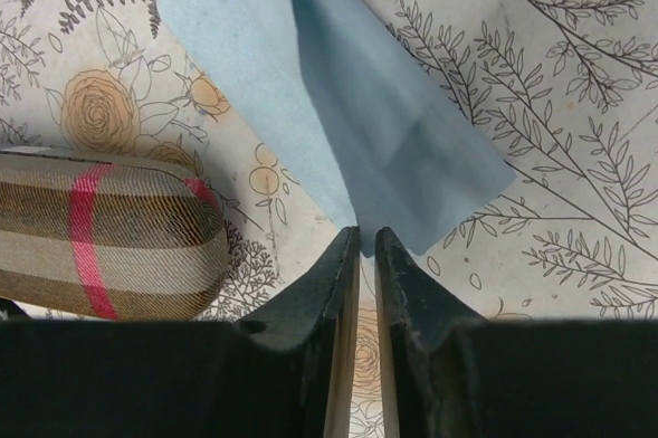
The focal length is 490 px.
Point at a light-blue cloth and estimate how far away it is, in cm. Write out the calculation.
Position in the image: (394, 164)
Edge pixels: (256, 132), (379, 21)
Span in the image = √((379 − 256)² + (132 − 21)²) = 166 px
Physical span ≈ 6.1 cm
Depth = focal length × physical span / span in the image = 490 × 6.1 / 166 = 18.0 cm
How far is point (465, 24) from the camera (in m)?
0.155
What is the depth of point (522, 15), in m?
0.150
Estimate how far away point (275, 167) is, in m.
0.184
